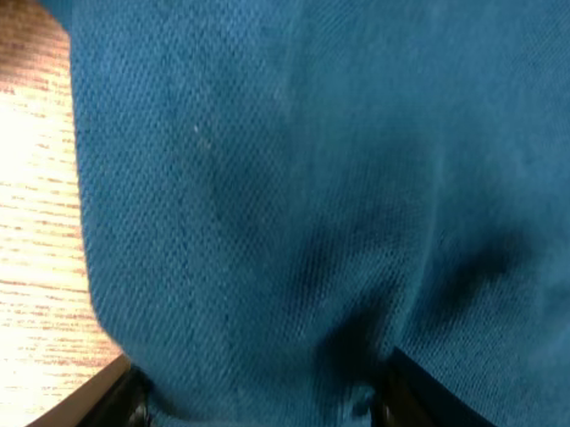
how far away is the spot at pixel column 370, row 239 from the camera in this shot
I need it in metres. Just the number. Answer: 0.110
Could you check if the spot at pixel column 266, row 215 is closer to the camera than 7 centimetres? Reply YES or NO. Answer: NO
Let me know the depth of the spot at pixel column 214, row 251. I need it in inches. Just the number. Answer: 3.4
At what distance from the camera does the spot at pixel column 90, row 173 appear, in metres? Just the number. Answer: 0.084
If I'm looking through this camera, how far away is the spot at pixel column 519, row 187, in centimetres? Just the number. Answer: 12.9
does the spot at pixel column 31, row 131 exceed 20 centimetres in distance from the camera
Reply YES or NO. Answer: NO
